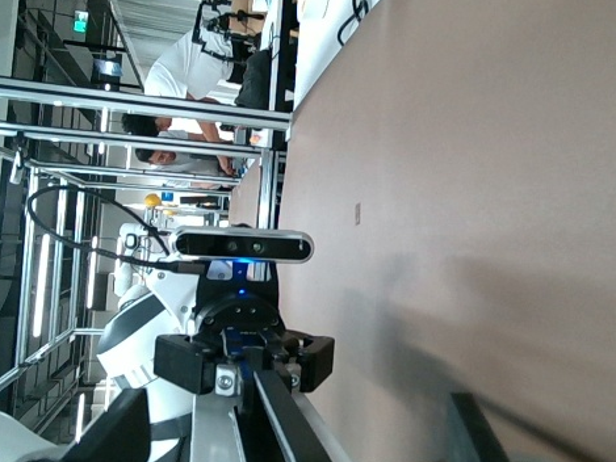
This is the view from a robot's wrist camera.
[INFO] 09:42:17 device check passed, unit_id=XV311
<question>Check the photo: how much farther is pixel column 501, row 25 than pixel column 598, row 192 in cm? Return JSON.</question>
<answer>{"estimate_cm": 10.2}</answer>
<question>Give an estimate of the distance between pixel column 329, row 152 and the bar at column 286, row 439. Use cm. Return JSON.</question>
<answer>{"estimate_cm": 69.0}</answer>
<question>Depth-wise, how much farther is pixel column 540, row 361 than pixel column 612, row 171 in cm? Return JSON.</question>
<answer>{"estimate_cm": 4.7}</answer>
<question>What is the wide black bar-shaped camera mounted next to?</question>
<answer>It is next to the black gripper mechanism, at the end of the white robot arm.</answer>
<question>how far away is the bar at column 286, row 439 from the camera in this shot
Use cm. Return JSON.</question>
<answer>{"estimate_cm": 20.4}</answer>
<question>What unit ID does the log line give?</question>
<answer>The log line gives the unit ID as XV311.</answer>
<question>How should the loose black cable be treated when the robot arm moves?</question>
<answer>Keep it slack and clear of the joints.</answer>
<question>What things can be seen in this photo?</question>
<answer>There is a robot arm with a gripper and camera, metal framing, black cables, people in white shirts, bright strip lights and a plain beige surface.</answer>
